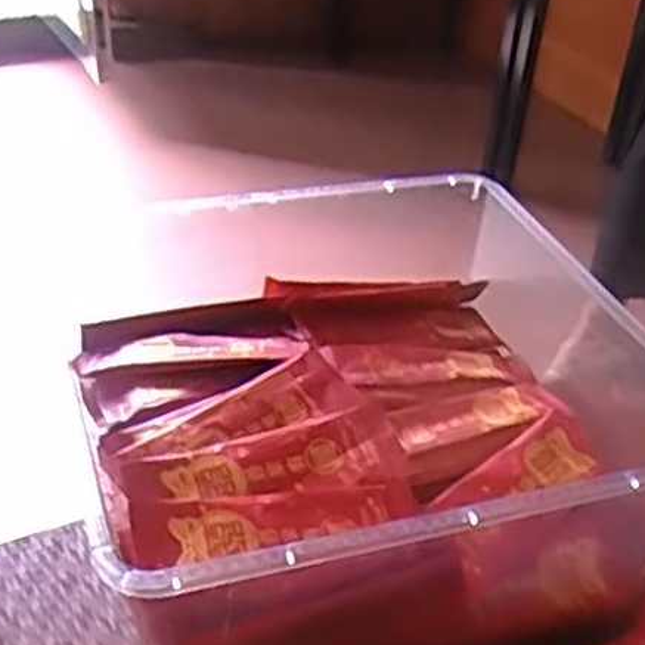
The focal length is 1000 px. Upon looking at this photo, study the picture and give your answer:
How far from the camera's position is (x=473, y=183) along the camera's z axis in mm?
660

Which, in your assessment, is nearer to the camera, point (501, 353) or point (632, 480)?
point (632, 480)

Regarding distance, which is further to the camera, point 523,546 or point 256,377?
point 256,377

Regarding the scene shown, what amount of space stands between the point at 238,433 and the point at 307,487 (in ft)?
0.159

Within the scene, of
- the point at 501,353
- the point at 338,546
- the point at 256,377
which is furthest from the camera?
the point at 501,353

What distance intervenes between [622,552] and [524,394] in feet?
0.364

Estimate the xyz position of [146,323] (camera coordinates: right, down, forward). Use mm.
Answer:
(-103, 2, 599)

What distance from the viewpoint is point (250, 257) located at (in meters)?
0.652

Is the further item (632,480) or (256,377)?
(256,377)

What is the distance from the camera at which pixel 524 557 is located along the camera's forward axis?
0.490 meters

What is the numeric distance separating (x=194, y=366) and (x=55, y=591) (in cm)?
14.5

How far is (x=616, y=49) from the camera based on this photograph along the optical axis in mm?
2279

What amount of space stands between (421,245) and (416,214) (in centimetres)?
2.5

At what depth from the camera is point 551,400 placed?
56.5 centimetres

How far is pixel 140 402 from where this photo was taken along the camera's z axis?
21.68 inches

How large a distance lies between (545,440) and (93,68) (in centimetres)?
195.6

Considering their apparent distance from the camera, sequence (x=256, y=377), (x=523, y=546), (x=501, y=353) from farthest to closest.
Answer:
(x=501, y=353) > (x=256, y=377) > (x=523, y=546)

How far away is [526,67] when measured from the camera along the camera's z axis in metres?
2.059

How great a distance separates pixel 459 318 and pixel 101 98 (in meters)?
1.788

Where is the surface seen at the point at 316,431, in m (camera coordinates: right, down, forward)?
(-0.003, 0.056, 0.508)

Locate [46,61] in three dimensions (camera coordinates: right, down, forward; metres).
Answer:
(-0.601, -0.564, 2.300)

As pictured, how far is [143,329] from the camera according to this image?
0.595 metres

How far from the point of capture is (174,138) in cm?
247.3
